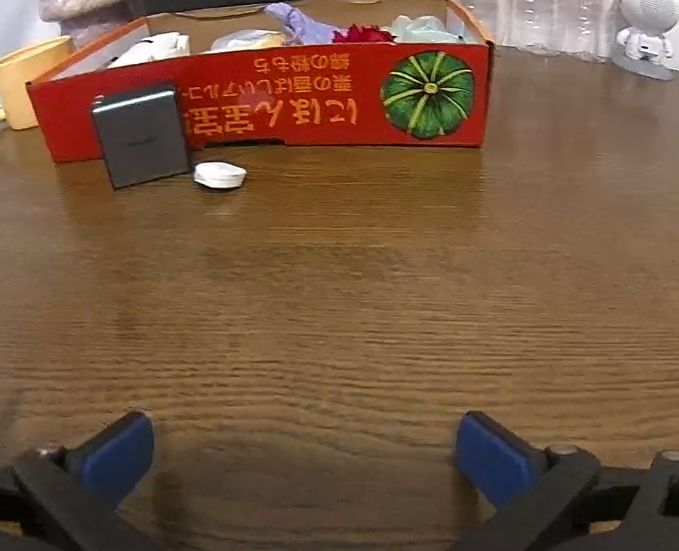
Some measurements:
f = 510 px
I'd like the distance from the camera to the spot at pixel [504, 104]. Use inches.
~15.6 in

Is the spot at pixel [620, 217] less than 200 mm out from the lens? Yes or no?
No

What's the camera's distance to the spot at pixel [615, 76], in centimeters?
~48.7 cm

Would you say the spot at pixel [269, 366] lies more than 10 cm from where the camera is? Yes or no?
Yes

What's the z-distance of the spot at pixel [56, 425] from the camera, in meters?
~0.165 m

